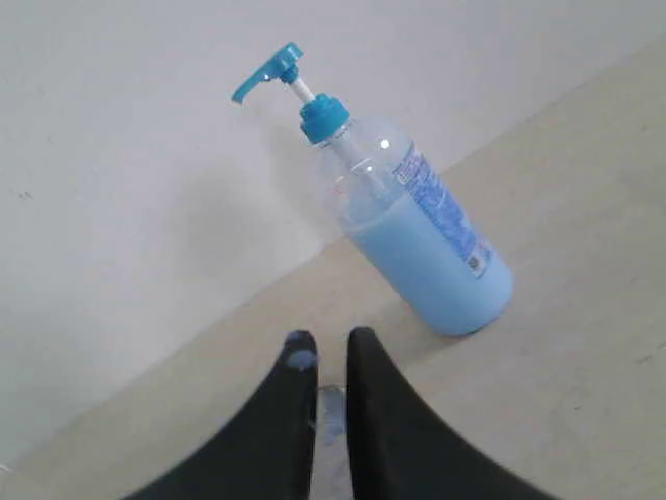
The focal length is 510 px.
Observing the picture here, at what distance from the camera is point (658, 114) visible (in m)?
0.49

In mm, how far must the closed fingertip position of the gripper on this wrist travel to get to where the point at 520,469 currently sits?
255

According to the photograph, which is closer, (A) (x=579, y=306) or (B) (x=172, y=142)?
(A) (x=579, y=306)

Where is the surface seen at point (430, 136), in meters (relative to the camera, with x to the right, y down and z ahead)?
(0.125, -0.115, 0.649)

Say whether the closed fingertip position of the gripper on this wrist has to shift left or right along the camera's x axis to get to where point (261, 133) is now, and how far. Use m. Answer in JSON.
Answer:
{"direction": "left", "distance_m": 0.088}

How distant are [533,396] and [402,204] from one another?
6.13 inches

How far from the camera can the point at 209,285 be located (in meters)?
0.78

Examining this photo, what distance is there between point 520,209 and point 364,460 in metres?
0.49

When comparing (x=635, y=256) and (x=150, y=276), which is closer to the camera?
(x=635, y=256)

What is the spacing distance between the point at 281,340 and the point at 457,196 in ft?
0.93

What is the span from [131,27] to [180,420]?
0.48 metres

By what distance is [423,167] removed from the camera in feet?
1.19

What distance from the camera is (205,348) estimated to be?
0.80m

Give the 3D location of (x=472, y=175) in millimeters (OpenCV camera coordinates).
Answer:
(177, -66, 642)

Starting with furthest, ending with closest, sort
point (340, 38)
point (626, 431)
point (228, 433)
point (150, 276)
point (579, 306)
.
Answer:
1. point (150, 276)
2. point (340, 38)
3. point (579, 306)
4. point (626, 431)
5. point (228, 433)

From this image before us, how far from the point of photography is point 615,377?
31.9 cm

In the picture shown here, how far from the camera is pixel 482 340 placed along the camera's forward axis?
0.42m

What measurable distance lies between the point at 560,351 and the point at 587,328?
0.02m

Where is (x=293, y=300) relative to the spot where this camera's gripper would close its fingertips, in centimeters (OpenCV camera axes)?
(-5.2, 6.8, 59.0)

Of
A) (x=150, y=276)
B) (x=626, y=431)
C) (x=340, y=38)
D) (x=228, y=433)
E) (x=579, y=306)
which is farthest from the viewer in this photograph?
(x=150, y=276)

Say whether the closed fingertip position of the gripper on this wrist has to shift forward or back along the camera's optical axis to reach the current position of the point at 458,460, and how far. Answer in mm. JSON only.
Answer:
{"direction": "back", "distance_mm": 52}

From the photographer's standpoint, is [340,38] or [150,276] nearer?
[340,38]

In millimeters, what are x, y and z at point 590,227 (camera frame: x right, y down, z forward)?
(217, -1, 434)

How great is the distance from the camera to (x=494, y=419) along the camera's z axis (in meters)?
0.35

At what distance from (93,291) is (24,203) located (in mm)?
161

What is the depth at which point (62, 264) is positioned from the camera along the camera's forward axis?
75.5 centimetres

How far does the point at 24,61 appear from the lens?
60.7 cm
